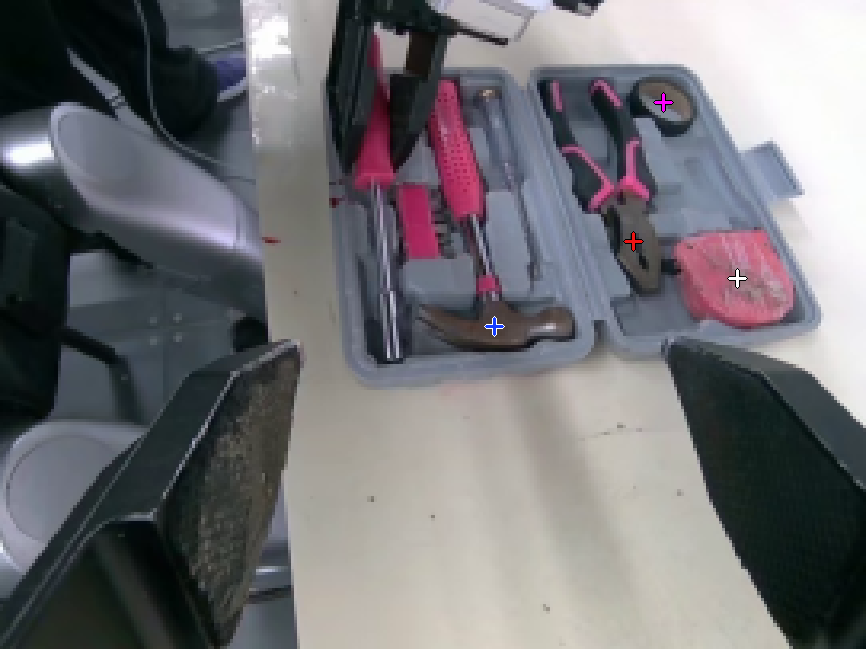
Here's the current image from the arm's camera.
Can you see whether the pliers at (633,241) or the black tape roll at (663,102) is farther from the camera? The black tape roll
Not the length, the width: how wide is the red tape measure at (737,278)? ~5.8 centimetres
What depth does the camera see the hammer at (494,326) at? ~25.0 centimetres
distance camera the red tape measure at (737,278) ~27.4 centimetres
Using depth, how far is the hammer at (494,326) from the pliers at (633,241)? ~9.4 centimetres
